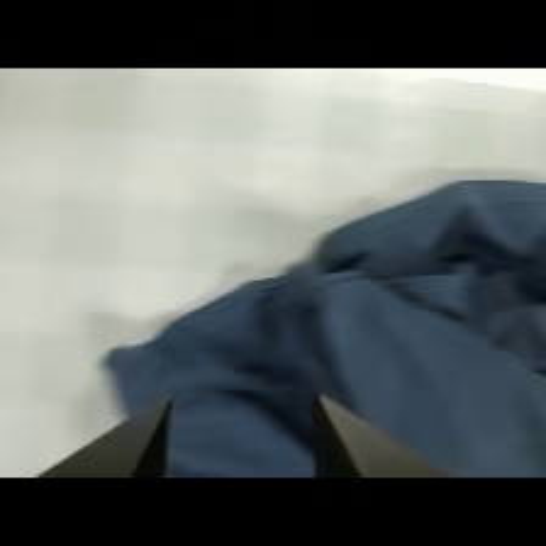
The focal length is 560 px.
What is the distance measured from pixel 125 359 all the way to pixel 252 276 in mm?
95

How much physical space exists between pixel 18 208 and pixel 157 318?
10.7 centimetres

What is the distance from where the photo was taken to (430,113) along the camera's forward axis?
39.2cm

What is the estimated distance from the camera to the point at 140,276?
347 millimetres

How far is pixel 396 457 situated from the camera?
0.469ft

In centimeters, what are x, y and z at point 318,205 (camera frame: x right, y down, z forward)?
(5.4, -6.5, 37.0)

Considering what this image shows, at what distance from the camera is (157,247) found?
350mm

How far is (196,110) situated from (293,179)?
0.08m

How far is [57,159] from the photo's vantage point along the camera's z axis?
0.35m

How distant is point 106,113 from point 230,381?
185 millimetres

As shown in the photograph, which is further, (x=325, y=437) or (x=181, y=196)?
(x=181, y=196)

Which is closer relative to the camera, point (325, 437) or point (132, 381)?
point (325, 437)

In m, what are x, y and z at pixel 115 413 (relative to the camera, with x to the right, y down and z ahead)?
(-0.073, 0.066, 0.335)

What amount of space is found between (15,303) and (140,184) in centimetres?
10.5

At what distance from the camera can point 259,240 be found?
362mm

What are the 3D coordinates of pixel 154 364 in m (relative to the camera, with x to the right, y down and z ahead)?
(-0.048, 0.036, 0.327)

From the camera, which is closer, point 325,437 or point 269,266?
point 325,437

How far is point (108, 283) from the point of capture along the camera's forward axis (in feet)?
1.13

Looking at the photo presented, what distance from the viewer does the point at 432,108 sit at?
1.287ft

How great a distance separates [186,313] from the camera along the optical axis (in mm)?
346

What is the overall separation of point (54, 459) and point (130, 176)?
0.582ft
